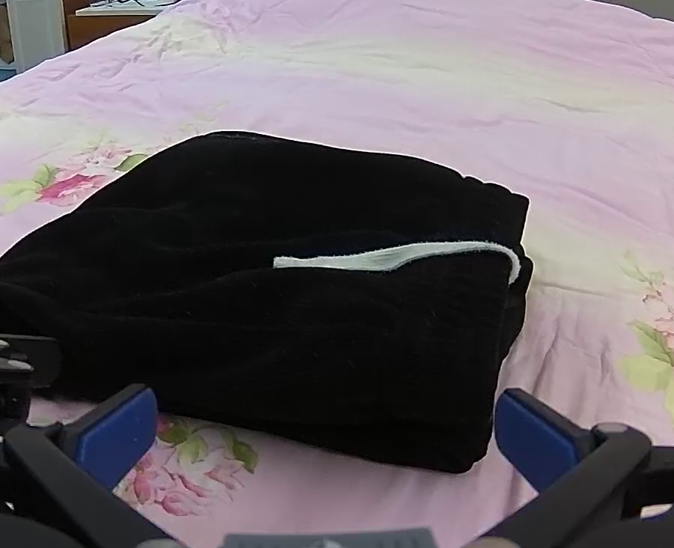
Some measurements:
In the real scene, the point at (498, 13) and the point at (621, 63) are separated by 22.1 centimeters, point to point.
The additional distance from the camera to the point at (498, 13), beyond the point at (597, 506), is 74.4 centimeters.
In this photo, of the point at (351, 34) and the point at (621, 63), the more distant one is the point at (351, 34).
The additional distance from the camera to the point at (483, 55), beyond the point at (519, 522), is 65.4 centimeters.
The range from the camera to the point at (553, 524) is 6.1 centimeters.
